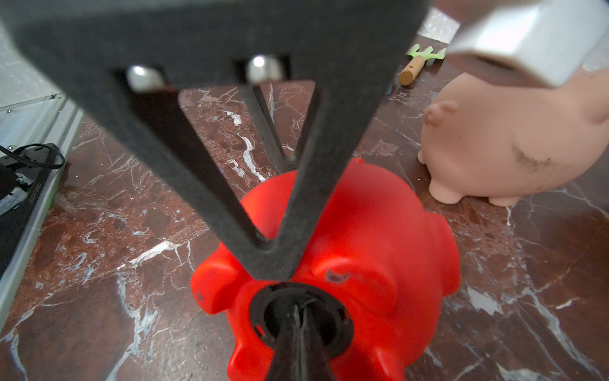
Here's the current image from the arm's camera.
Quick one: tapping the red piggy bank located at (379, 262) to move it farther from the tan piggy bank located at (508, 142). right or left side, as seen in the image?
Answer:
right
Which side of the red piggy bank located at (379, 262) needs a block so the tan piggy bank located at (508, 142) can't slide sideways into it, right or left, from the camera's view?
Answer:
right
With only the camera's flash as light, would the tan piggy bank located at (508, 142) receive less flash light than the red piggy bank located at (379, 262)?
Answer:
yes
